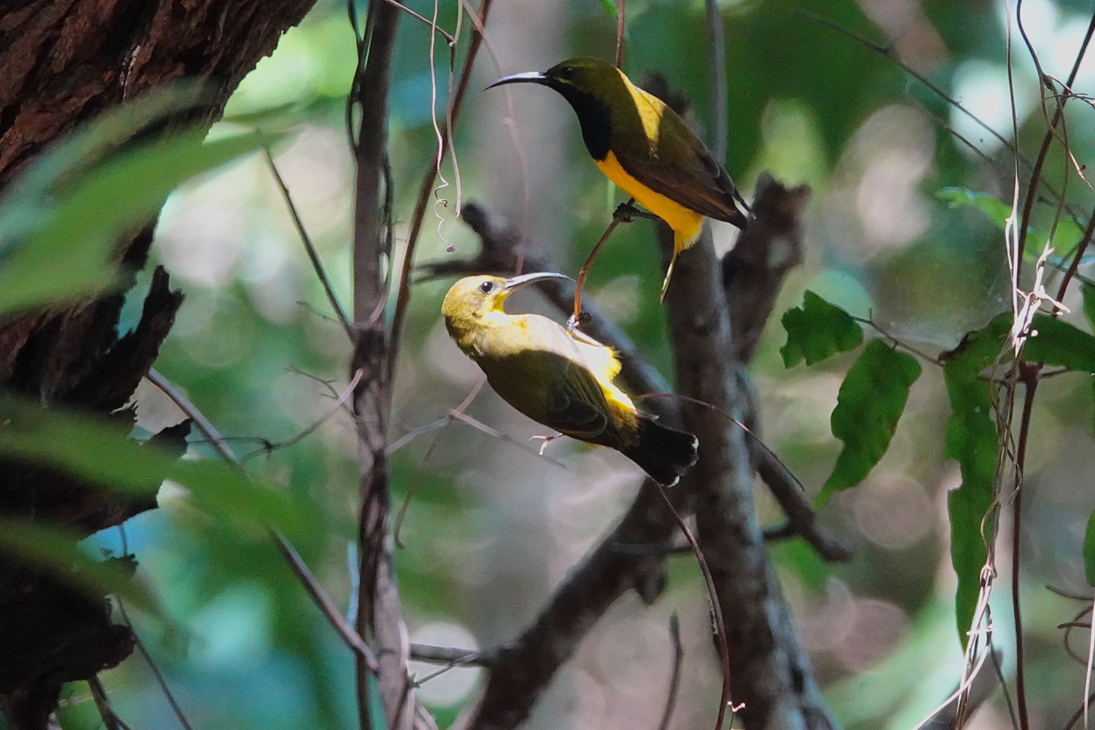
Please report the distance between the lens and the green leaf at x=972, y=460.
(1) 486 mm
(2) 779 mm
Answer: 1
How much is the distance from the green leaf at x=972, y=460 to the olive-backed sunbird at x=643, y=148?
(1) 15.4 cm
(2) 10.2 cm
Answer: 1
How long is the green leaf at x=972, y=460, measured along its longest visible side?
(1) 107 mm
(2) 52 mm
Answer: 1
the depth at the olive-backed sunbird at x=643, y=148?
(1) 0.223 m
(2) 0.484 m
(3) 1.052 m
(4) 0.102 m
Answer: 2
